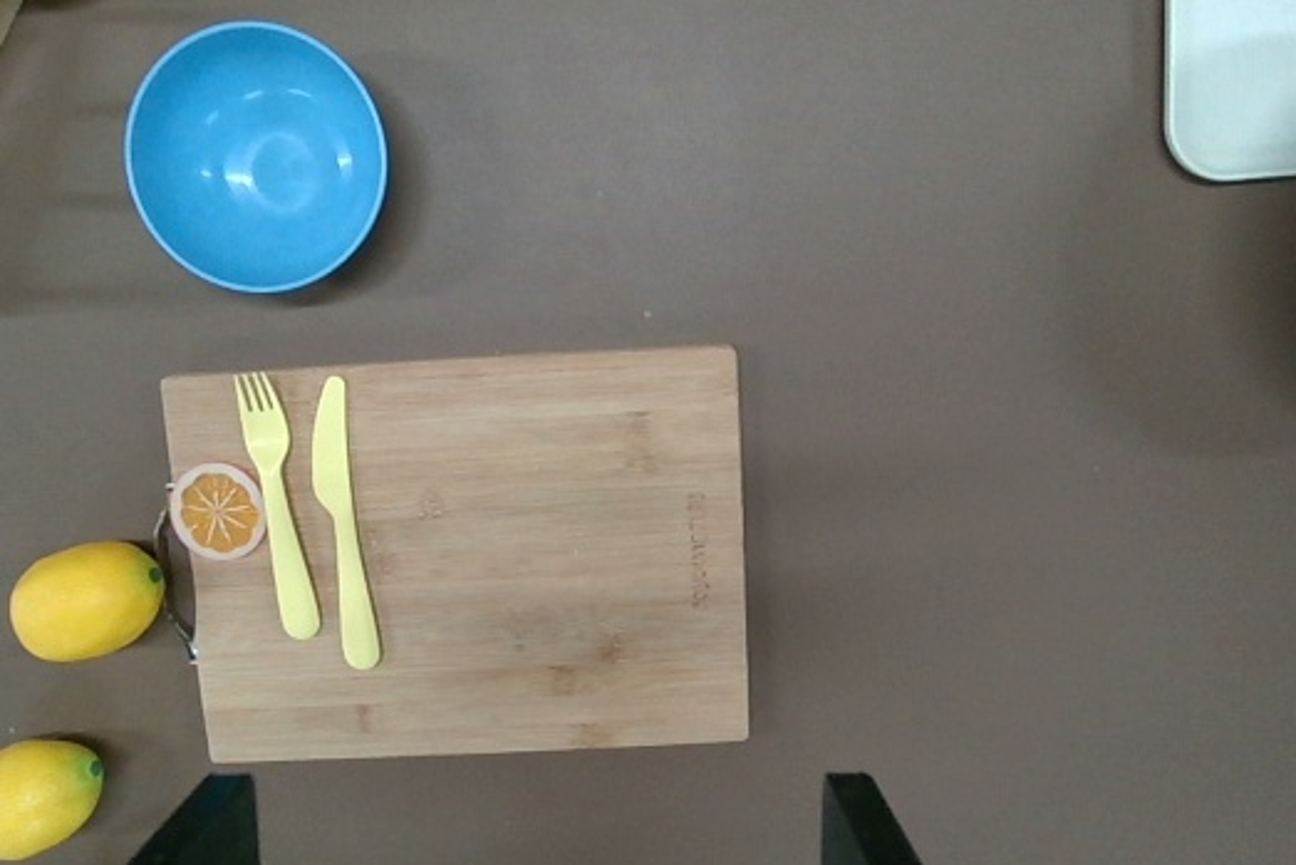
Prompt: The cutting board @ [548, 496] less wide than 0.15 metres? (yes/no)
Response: no

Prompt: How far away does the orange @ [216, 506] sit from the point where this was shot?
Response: 0.557 metres

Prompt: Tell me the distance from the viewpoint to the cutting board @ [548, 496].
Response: 0.556 metres

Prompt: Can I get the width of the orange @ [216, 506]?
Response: 0.055 metres

